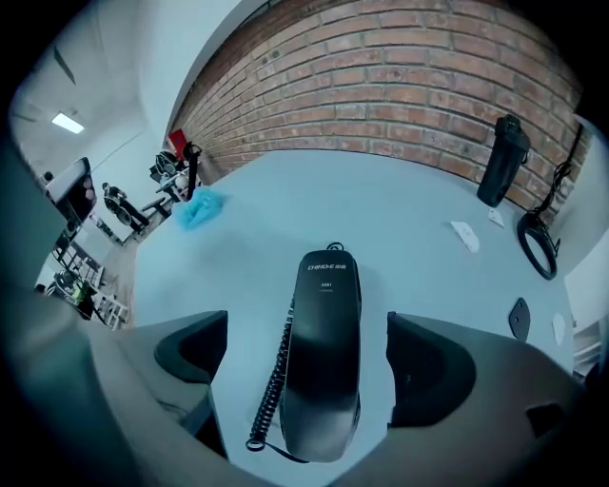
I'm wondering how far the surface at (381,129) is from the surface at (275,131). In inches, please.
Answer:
Around 20.0in, point to point.
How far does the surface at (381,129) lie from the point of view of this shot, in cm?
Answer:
That's 35.8cm.
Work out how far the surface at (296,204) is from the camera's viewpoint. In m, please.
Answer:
The depth is 0.304m.
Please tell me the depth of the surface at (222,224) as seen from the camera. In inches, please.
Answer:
The camera is 12.5in from the surface at (222,224).
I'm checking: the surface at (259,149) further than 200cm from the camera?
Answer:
No.
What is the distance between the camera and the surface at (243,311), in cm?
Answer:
The depth is 17.2cm.
